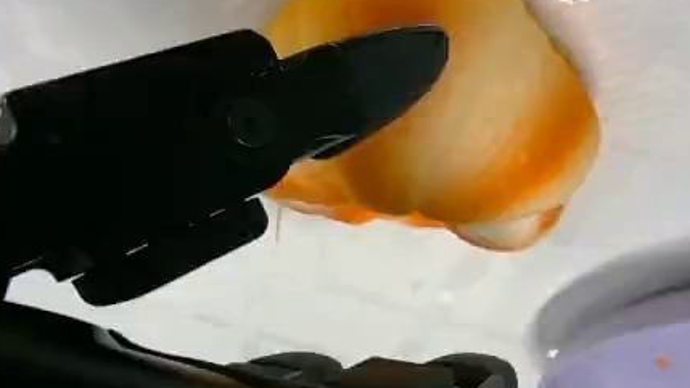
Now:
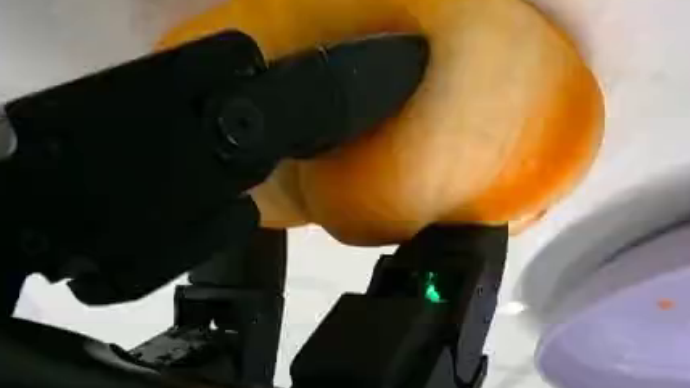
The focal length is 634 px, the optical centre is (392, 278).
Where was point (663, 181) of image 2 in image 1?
[665, 247]
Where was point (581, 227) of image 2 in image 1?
[591, 278]
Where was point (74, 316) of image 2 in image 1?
hidden
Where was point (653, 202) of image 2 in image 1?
[656, 264]
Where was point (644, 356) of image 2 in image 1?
out of view
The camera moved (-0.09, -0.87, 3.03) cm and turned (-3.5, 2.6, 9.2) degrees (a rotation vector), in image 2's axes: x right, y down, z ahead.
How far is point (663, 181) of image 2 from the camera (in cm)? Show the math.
In image 1: (665, 247)
Lens distortion: small
Corrected for the turn = (665, 247) rotated by (3.5, -2.6, -9.2) degrees = (622, 168)
Shift in x = 622 − 663 = -41 px
Pixels from centre = 622 − 392 = 230 px
Depth = (focal length × move right − pixels from centre × move ahead) / shift = (634 × (-0.09) − 230 × 3.03) / (-41) = (-57.06 − 696.9) / (-41) = -753.96 / (-41) = 18.4 cm
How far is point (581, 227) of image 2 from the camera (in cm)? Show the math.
In image 1: (591, 278)
Lens distortion: small
Corrected for the turn = (591, 278) rotated by (3.5, -2.6, -9.2) degrees = (555, 210)
Shift in x = 555 − 581 = -26 px
Pixels from centre = 555 − 392 = 163 px
Depth = (focal length × move right − pixels from centre × move ahead) / shift = (634 × (-0.09) − 163 × 3.03) / (-26) = (-57.06 − 493.89) / (-26) = -550.95 / (-26) = 21.2 cm
